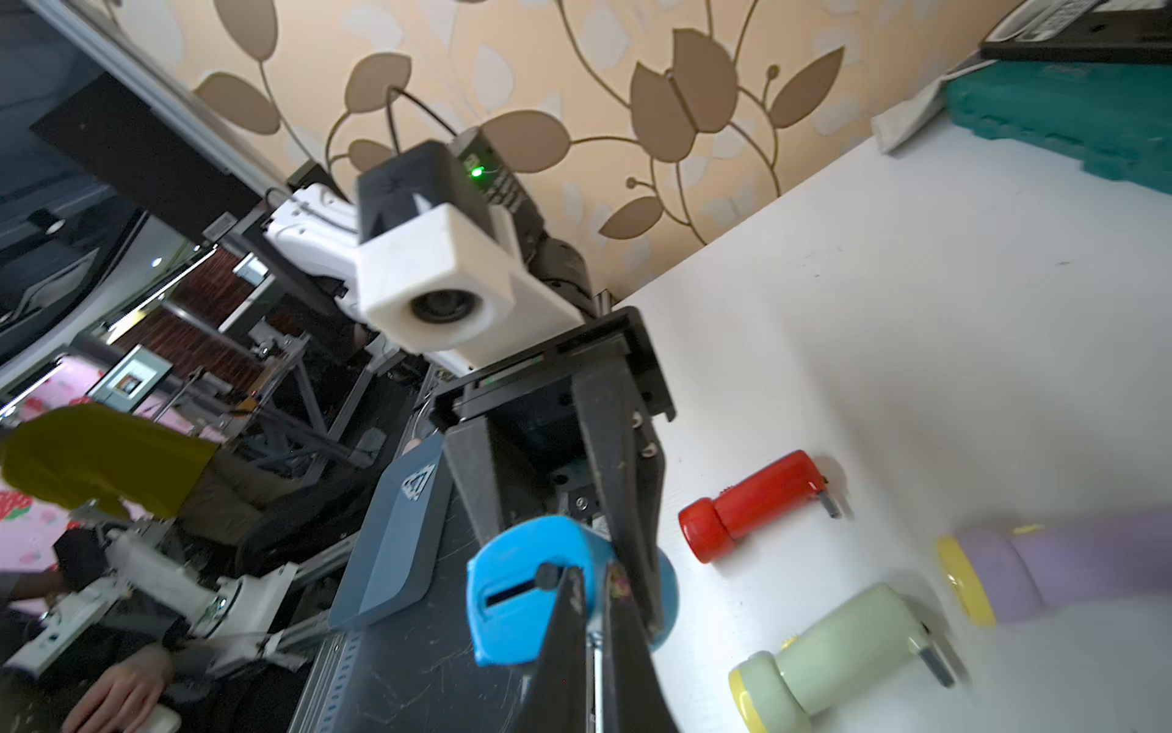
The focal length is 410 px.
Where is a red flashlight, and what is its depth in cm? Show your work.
Position in the image: (718, 520)
Endpoints: (691, 547), (825, 480)
Span in the image = sqrt((825 - 691)**2 + (547 - 480)**2) = 150 px
Physical span ~ 11.7 cm
Depth = focal length * physical span / span in the image = 410 * 11.7 / 150 = 32.0 cm
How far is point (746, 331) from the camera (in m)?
0.49
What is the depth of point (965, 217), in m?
0.40
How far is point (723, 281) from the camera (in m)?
0.57
